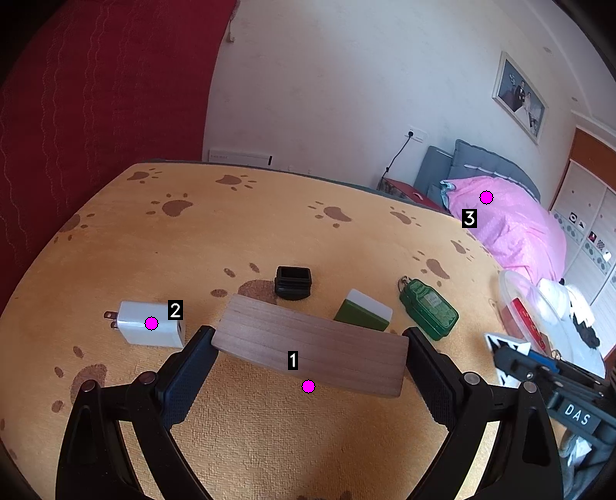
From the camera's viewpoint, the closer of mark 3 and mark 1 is mark 1.
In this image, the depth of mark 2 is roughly 11.4 cm.
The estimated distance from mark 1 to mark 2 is 10.8 cm.
